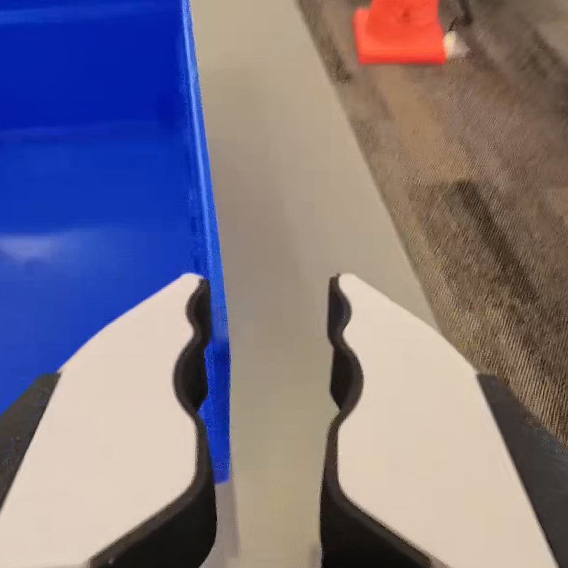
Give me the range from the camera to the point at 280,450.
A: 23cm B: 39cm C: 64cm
A
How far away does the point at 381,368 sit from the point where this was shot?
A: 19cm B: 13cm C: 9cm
C
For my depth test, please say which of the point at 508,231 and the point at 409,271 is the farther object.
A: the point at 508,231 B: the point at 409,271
A
